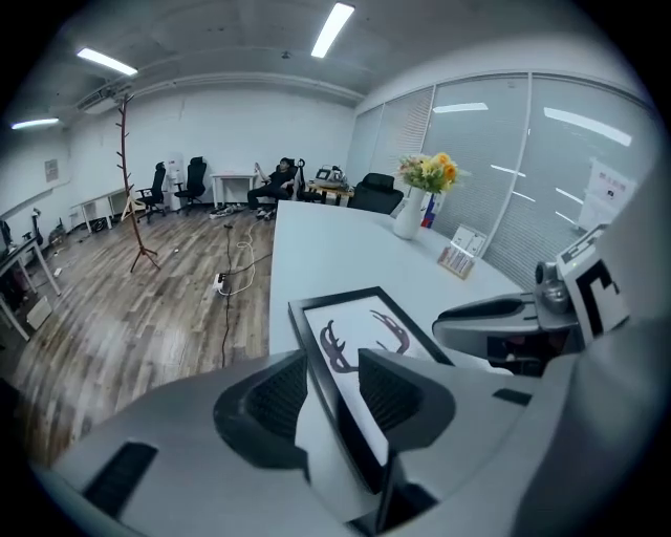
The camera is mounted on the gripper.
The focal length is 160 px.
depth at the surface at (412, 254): 0.481 metres
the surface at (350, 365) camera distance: 0.147 metres
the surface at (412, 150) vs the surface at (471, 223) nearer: the surface at (471, 223)
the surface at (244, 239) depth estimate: 1.991 metres
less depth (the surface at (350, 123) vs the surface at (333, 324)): the surface at (333, 324)
